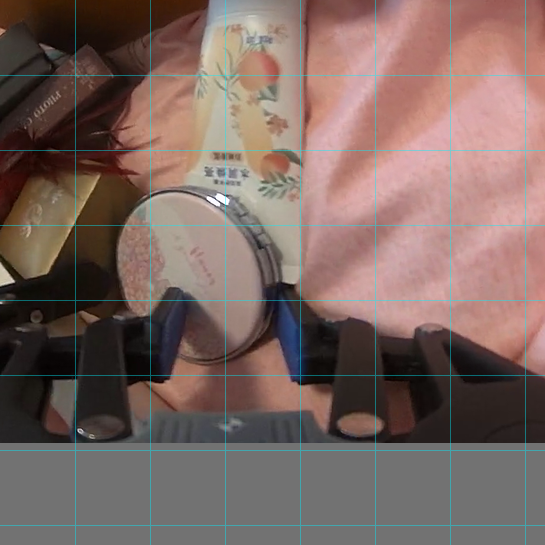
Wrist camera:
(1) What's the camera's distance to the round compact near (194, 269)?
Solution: Roughly 14.0 centimetres.
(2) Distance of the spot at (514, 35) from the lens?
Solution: The spot at (514, 35) sits about 12.3 centimetres away.
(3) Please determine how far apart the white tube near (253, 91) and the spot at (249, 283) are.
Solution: About 6.8 centimetres apart.
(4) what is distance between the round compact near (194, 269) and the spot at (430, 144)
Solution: I'd say 8.3 centimetres.
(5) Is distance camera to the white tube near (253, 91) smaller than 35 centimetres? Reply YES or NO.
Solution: YES
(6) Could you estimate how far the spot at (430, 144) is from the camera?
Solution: About 12.7 centimetres from the camera.
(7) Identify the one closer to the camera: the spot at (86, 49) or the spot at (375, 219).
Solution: Looks like the spot at (375, 219).
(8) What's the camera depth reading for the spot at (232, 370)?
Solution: Somewhere near 14.9 centimetres.
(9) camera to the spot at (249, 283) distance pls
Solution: I'd estimate 13.5 centimetres.
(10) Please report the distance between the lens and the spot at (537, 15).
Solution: Depth: 12.1 centimetres.
